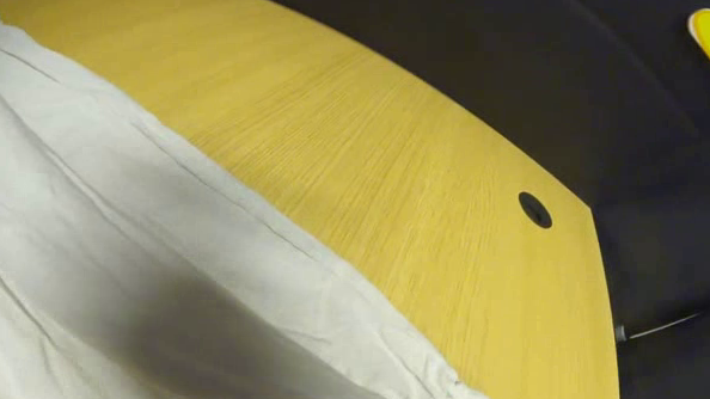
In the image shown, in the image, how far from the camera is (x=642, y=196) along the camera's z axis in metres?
0.439

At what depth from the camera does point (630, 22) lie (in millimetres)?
282

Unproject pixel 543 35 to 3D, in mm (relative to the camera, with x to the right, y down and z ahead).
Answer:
(198, -220, 359)

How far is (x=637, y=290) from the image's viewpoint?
20.54 inches

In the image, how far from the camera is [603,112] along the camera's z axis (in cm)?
38.9

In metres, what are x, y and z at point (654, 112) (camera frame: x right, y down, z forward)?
(0.345, -0.138, 0.346)

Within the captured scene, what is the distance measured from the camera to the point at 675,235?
0.430 m

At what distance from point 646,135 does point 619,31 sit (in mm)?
162

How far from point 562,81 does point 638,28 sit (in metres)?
0.128

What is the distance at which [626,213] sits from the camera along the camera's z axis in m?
0.467

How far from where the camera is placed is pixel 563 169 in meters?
0.488

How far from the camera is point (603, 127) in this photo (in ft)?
1.324

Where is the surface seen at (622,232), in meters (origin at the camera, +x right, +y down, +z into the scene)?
(0.410, 0.042, 0.488)

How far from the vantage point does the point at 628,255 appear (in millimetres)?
499
